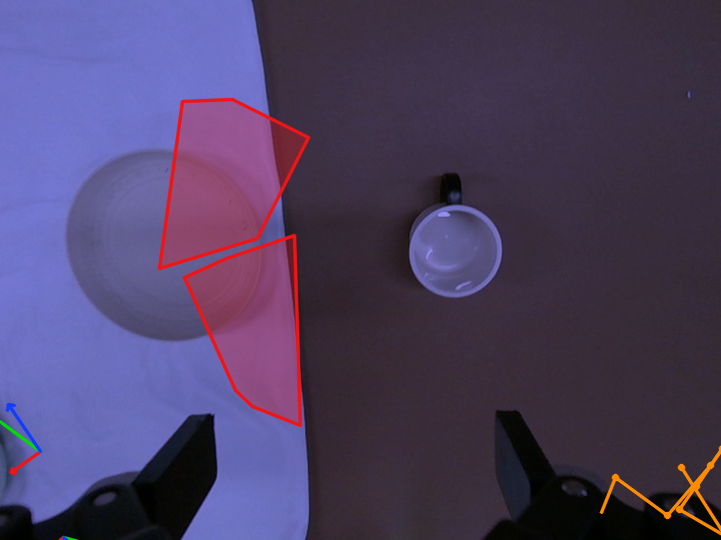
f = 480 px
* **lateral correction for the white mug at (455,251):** Right by 9.7 cm.
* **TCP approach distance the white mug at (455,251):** 40.8 cm.
